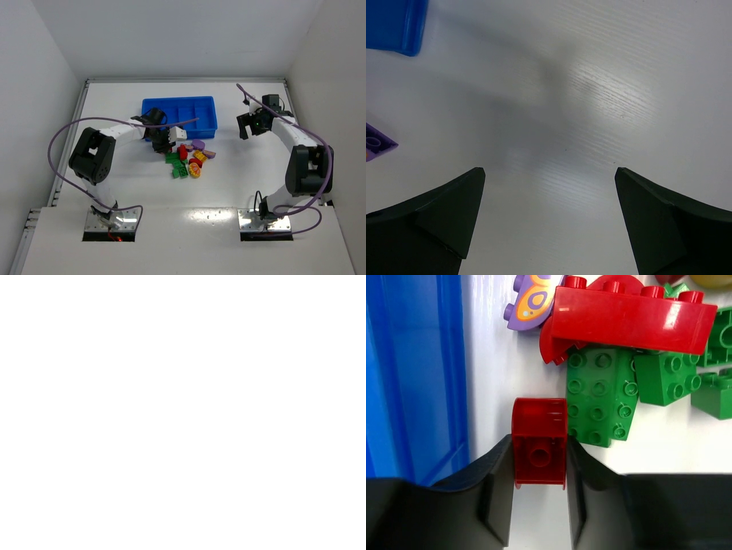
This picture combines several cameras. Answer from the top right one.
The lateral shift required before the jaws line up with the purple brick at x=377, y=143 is 6.6 inches to the left.
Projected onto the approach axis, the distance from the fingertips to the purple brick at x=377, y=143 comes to 2.3 inches.
